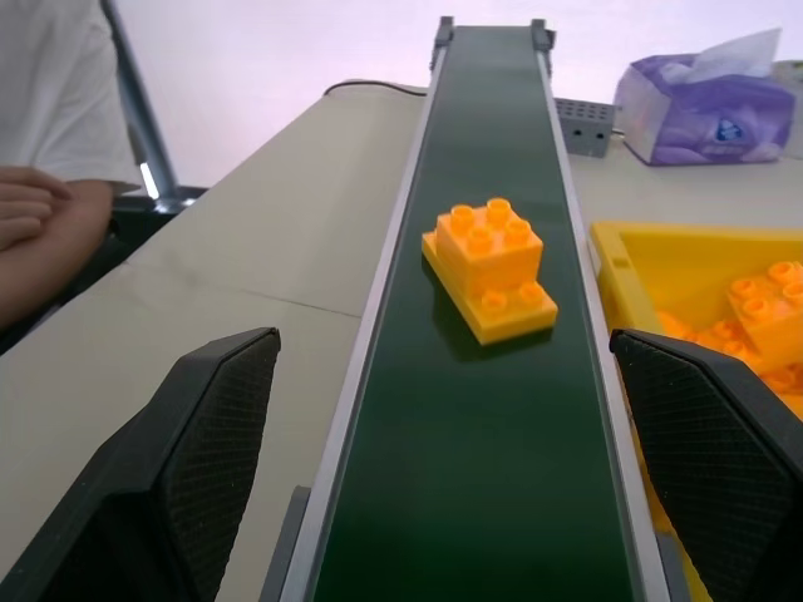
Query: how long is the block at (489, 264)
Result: 5.8 centimetres
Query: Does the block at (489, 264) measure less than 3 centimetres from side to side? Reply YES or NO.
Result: NO
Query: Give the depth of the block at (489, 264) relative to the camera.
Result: 17.9 centimetres
